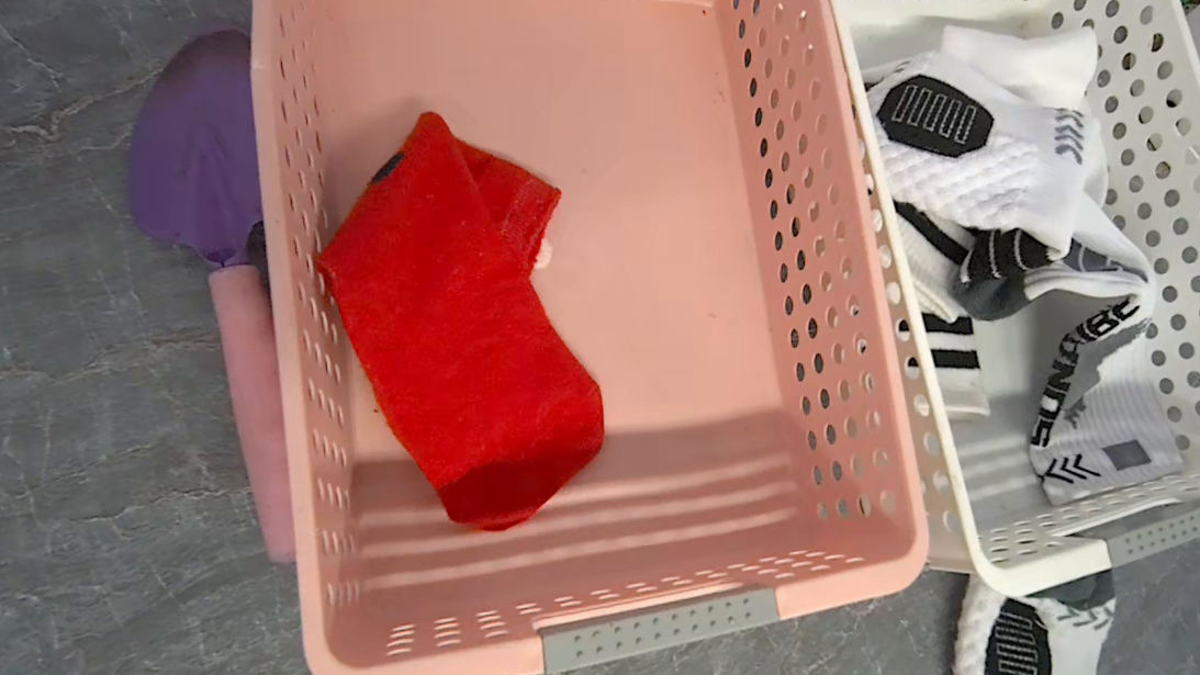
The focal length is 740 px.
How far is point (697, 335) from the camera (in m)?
0.349
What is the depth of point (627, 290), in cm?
34.3
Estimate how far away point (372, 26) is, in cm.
33.1
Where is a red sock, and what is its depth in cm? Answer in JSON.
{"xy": [486, 393], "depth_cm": 29.1}
